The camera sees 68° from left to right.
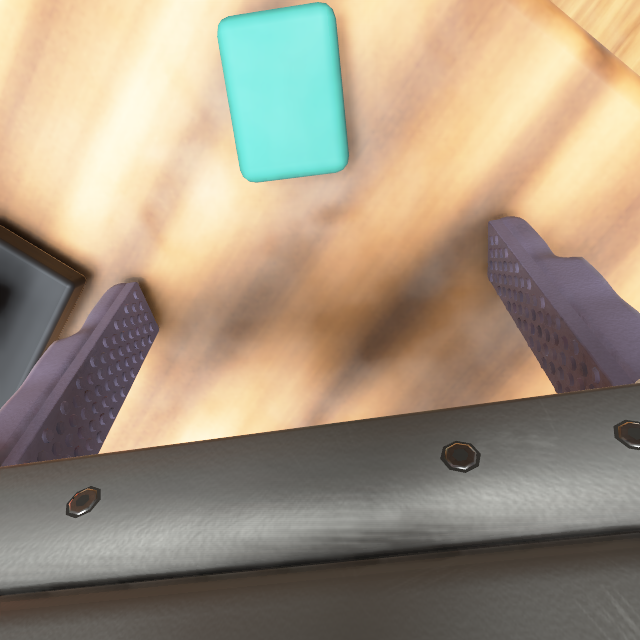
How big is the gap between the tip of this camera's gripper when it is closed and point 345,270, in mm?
11

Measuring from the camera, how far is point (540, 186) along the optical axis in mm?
142

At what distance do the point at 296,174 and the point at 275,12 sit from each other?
3.8 cm

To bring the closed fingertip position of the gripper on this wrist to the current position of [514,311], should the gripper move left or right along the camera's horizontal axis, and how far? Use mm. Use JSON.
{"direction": "right", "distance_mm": 55}

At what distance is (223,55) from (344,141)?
0.119 ft

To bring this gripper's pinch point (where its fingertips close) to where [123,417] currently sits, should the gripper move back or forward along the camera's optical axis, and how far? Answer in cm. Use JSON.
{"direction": "forward", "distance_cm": 2.4}

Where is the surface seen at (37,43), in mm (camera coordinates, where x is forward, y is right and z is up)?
(135, -81, 79)

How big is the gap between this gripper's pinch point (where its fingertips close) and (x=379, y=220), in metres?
0.028

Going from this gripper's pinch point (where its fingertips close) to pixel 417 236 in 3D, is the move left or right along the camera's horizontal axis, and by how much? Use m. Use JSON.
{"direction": "right", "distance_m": 0.033}

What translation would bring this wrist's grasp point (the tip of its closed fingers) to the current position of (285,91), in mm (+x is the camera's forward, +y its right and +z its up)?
(-34, -6, 44)

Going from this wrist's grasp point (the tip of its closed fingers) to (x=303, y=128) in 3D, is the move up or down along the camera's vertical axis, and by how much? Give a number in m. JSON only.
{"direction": "up", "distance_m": 0.036}

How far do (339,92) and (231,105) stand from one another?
28 millimetres

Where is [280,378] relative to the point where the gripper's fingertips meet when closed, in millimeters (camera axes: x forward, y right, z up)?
(16, -11, -34)

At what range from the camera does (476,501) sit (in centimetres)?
5.3

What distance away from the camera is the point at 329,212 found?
0.147 metres

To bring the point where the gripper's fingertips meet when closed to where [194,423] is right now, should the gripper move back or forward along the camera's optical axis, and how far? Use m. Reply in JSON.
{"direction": "forward", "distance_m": 0.024}

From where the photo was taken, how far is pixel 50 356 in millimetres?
122

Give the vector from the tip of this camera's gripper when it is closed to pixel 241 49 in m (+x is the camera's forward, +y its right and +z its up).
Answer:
(-0.037, -0.017, 0.053)

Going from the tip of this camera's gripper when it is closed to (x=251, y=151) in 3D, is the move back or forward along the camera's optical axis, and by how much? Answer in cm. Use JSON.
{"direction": "back", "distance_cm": 2.9}

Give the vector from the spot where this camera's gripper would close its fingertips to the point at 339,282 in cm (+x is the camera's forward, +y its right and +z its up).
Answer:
(0.3, 0.9, -0.1)
